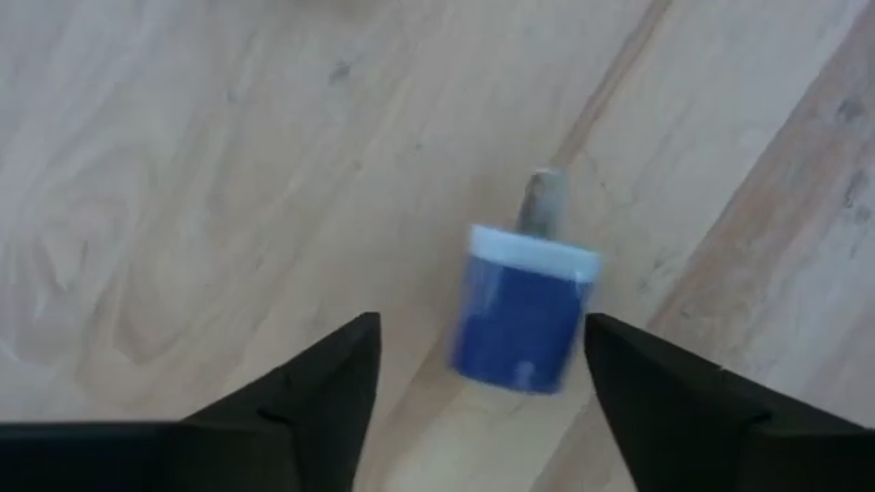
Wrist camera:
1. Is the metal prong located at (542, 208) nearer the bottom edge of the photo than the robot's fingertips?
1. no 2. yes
1. no
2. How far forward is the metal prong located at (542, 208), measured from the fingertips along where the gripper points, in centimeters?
1.6 centimeters.
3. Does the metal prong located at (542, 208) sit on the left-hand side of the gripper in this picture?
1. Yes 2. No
2. No
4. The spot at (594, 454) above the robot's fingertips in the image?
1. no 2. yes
1. no
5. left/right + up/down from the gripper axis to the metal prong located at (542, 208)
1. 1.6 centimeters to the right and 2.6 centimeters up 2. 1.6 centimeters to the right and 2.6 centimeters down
1. 1.6 centimeters to the right and 2.6 centimeters up
